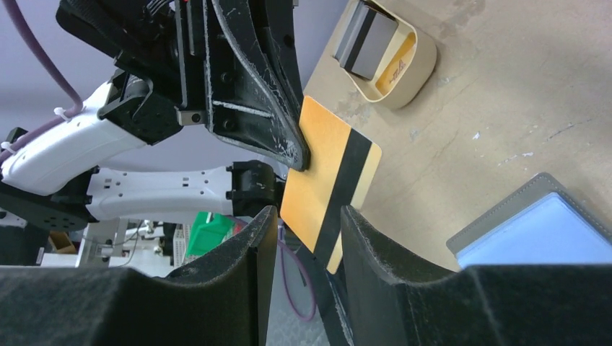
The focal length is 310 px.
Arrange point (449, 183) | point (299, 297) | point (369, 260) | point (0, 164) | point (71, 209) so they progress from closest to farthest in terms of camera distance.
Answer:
point (369, 260), point (449, 183), point (0, 164), point (71, 209), point (299, 297)

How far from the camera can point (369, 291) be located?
0.244ft

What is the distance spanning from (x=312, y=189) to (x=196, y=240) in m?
0.82

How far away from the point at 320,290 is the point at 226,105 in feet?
1.22

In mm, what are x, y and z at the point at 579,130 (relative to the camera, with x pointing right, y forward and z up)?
(209, 242, 37)

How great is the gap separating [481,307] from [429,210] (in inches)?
13.28

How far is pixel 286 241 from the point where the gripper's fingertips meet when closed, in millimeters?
471

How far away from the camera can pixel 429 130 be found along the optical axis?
36.8cm

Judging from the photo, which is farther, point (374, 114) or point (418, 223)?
point (374, 114)

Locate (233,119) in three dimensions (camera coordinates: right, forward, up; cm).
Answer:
(-5.2, 20.6, 3.9)

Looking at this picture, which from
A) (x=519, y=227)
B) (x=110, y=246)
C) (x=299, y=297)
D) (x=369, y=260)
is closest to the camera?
(x=369, y=260)

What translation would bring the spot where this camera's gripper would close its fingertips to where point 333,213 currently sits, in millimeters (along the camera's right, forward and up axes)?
(13, 9, -3)

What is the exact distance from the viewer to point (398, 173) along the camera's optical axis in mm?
399

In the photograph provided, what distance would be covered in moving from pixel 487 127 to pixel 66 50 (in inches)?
27.02

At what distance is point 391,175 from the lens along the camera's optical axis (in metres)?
0.41

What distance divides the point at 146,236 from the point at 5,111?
48.90 inches

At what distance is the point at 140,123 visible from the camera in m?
0.30

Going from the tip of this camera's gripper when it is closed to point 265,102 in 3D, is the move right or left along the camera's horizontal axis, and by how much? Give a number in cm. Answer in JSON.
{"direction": "left", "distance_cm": 2.4}

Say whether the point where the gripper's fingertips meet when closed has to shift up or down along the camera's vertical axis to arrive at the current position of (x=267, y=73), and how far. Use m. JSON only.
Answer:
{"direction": "up", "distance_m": 0.072}

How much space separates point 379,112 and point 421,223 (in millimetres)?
178

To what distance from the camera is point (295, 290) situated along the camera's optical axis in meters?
0.55

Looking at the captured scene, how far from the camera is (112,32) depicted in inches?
8.83

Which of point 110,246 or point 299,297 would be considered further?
point 110,246

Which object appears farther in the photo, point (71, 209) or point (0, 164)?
point (71, 209)

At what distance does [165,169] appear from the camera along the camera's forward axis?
0.77 m

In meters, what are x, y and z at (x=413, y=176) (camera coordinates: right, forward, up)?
(0.122, 0.377, 0.003)

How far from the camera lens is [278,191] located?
0.51 meters
